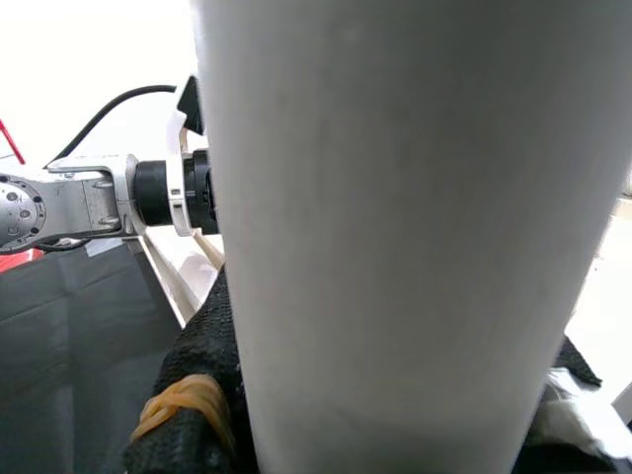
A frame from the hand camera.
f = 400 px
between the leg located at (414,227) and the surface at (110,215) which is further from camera The surface at (110,215)
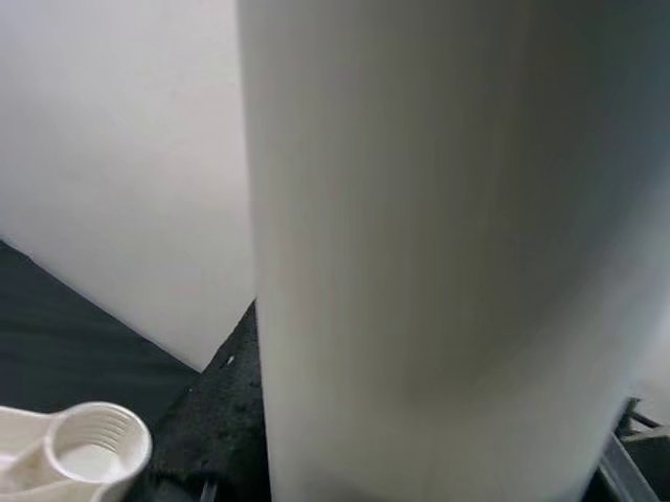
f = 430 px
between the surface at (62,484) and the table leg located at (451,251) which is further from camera The surface at (62,484)
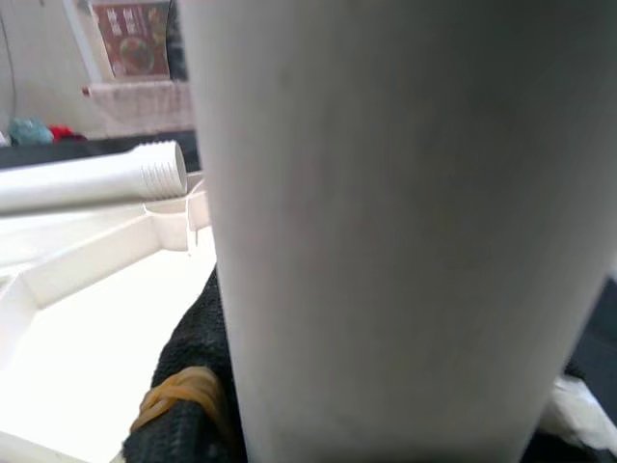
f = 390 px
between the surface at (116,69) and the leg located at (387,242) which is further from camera The surface at (116,69)
